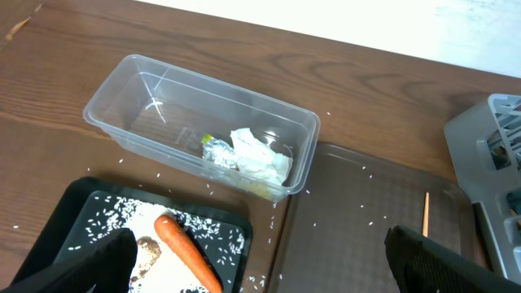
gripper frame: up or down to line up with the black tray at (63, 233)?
Down.
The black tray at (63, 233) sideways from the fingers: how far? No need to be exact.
Left 28 centimeters.
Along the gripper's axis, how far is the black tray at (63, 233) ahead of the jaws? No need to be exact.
21 centimeters.
